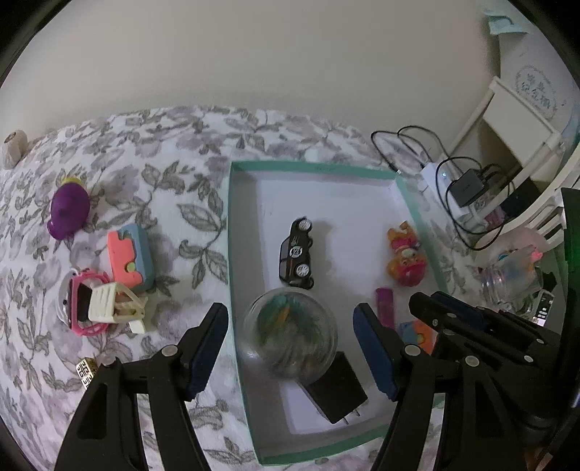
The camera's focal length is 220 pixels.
Can you tell me whether pixel (153, 308) or the black charger at (335, 390) is closer to the camera?

The black charger at (335, 390).

How far back from the cream toy chair at (116, 306) is the magenta lighter at (385, 306) along the optical axis?

7.5 cm.

Pixel (453, 274) and pixel (250, 409): which of them is farther from the lens?

Pixel (453, 274).

